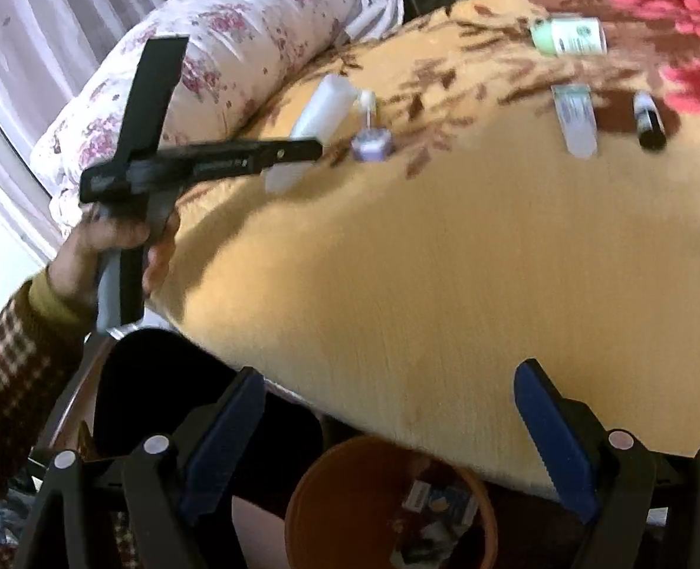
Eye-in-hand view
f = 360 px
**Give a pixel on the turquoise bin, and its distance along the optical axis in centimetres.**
This photo doesn't show any turquoise bin.

